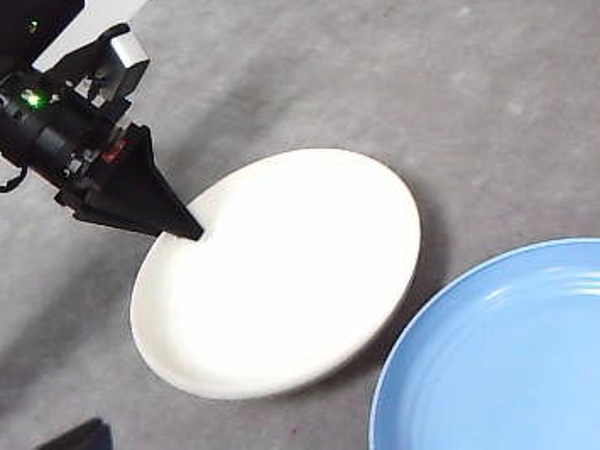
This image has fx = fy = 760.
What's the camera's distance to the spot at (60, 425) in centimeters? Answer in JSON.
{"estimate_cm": 52.5}

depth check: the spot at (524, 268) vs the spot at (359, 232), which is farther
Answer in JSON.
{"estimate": "spot at (359, 232)"}

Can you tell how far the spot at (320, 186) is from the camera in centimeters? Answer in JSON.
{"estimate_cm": 53.5}

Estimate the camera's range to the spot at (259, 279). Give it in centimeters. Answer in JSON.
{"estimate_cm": 51.3}

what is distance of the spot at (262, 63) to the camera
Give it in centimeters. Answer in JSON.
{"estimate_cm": 70.3}

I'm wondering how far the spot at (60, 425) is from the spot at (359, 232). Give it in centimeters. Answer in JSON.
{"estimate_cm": 23.6}

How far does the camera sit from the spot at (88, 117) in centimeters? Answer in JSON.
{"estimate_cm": 50.2}

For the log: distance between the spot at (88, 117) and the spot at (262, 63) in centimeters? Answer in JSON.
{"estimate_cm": 23.7}

